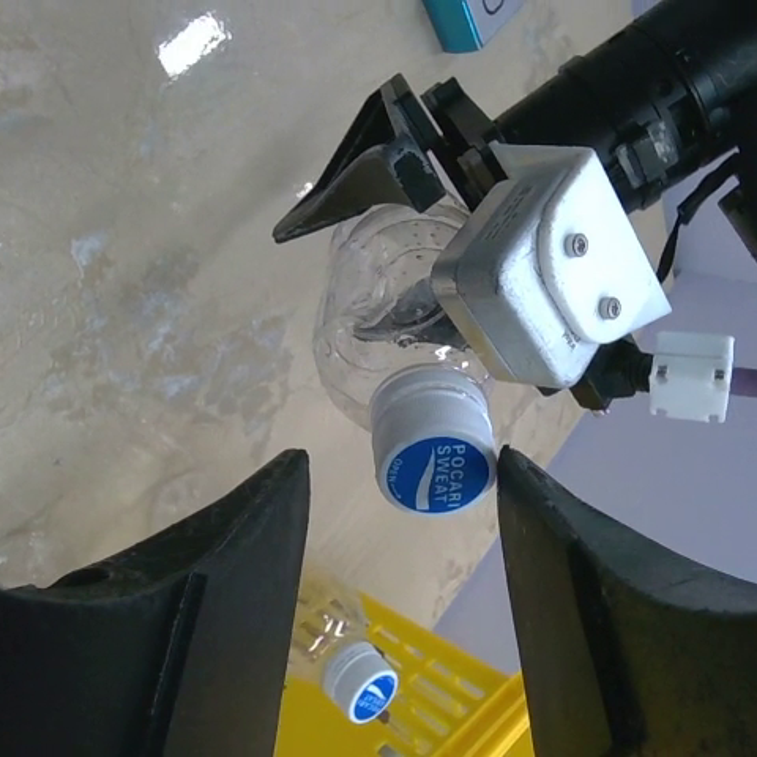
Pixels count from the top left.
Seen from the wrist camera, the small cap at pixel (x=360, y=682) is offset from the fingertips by 0.020 m left.
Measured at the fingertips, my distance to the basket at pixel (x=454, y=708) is 0.283 m.
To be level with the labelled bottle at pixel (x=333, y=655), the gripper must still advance 0.011 m.
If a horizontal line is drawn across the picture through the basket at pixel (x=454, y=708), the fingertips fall above it.
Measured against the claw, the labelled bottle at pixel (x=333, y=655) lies left.
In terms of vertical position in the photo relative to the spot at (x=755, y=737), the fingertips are further up.
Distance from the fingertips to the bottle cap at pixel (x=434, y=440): 0.012 m.
